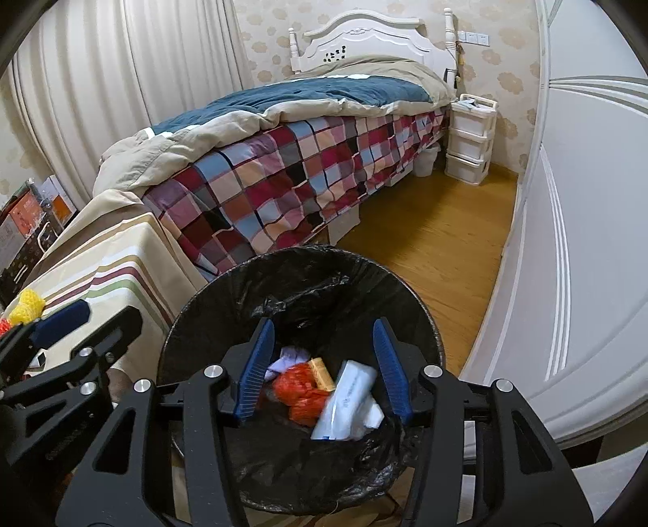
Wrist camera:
How far is the black-lined trash bin @ (227, 308) from me, looking through this camera? No need to be exact. If something is missing from the image, reply none.
Close to 28 centimetres.
Estimate the distance that separates the pale crumpled scrap @ (290, 359) and the spot at pixel (162, 93). No need to be exact. If something is missing from the image, reply none.
I get 221 centimetres.
Work out how far the spot at pixel (470, 282) is from the camera's viewpoint. No need to be exact.
I'd estimate 90 centimetres.
Is the spot at pixel (441, 82) at less than 200 centimetres from the camera? (Y/N)
Y.
